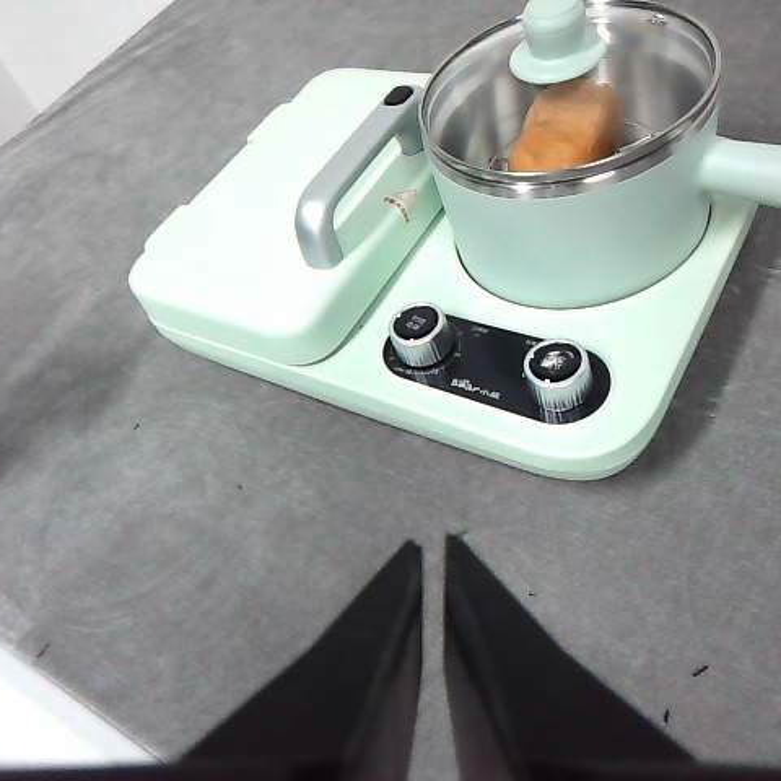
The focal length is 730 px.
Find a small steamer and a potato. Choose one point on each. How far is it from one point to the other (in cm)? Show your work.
Small steamer: at (571, 228), depth ≈ 36.5 cm
Potato: at (563, 132), depth ≈ 37.6 cm
Difference across the image ≈ 5.1 cm
Depth difference = 37.6 − 36.5 = 1.1 cm
Straight-line distance = √(difference across the image² + depth difference²) = √(5.1² + 1.1²) = 5.2 cm
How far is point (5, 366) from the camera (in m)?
0.601
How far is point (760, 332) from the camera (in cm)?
43.5
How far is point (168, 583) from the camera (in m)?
0.435
